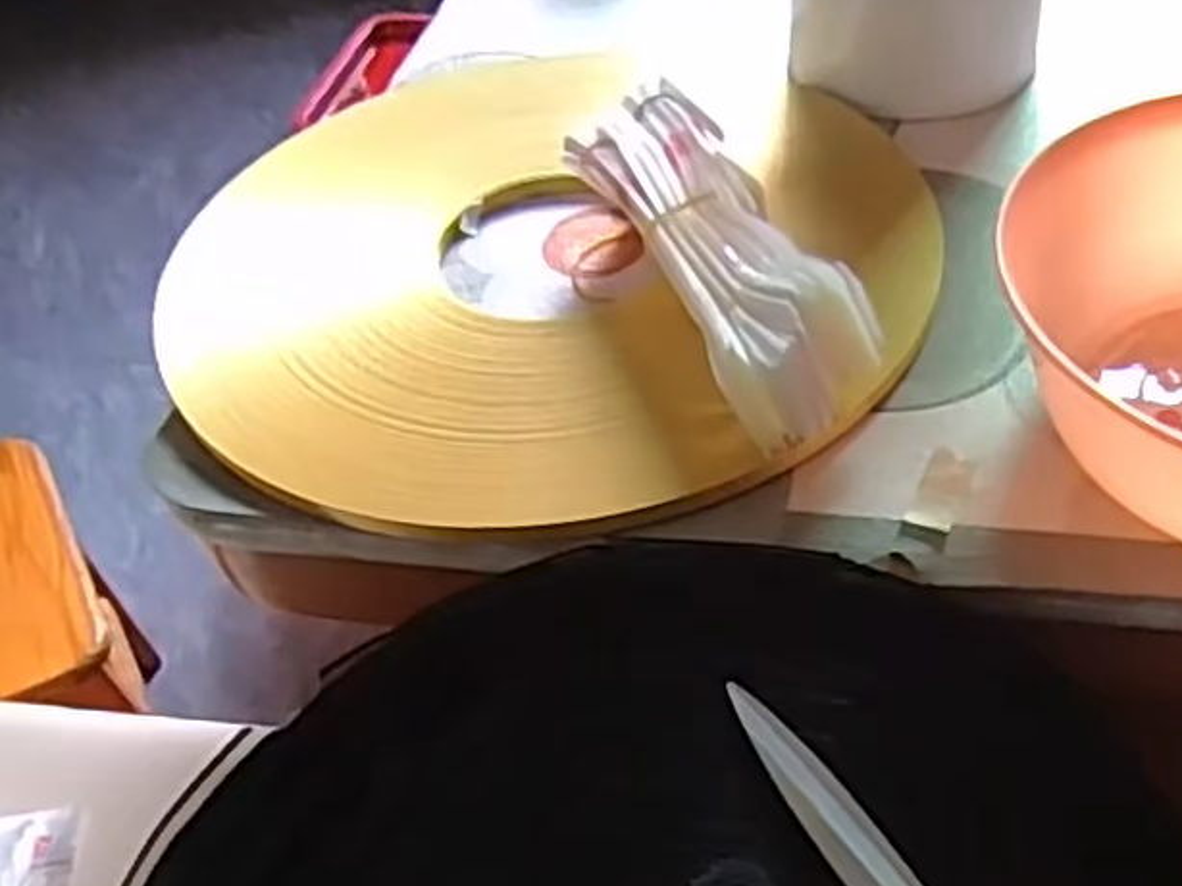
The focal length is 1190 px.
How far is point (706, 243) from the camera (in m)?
0.506
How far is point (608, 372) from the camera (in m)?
0.589
